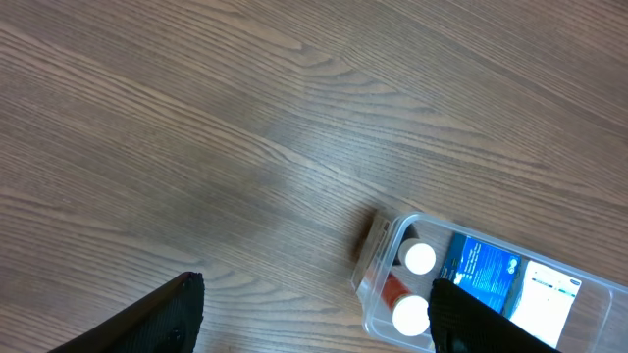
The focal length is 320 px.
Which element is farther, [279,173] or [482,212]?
[482,212]

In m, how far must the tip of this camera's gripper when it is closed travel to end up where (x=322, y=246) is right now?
0.31

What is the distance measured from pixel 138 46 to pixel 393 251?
35.3 cm

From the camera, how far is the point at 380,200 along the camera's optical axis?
40.6 cm

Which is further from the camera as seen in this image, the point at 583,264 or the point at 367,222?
the point at 583,264

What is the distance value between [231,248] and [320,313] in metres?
0.14

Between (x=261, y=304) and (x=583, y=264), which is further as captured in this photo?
(x=583, y=264)

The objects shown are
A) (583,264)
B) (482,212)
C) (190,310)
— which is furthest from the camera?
(583,264)

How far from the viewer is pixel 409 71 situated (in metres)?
0.40

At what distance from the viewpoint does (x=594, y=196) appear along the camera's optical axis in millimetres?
454

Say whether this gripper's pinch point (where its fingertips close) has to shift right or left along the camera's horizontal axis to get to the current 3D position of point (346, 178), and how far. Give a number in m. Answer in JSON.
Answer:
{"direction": "right", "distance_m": 0.040}

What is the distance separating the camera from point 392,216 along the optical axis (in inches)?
16.13

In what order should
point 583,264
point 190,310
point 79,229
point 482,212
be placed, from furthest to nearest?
1. point 583,264
2. point 482,212
3. point 79,229
4. point 190,310

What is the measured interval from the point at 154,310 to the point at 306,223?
325 millimetres

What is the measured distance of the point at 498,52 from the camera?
0.42 meters

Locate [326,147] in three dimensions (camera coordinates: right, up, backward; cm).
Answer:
(1.3, 3.7, -39.2)

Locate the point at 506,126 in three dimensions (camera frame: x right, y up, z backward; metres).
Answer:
(0.258, 0.068, -0.427)

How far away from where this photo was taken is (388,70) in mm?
399

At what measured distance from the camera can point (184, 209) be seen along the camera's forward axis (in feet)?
1.22

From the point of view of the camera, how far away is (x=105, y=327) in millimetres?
61

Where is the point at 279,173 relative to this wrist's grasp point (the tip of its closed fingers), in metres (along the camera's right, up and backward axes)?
(-0.043, 0.039, -0.290)

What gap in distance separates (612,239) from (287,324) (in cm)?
48.4

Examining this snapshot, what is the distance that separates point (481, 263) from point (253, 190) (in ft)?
0.97

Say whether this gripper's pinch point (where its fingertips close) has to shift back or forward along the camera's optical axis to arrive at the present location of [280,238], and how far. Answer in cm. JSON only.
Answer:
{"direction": "forward", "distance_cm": 29.5}

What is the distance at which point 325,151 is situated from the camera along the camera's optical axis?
0.39 meters

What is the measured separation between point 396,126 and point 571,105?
0.851ft

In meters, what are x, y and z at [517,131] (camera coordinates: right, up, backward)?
(0.275, 0.062, -0.430)
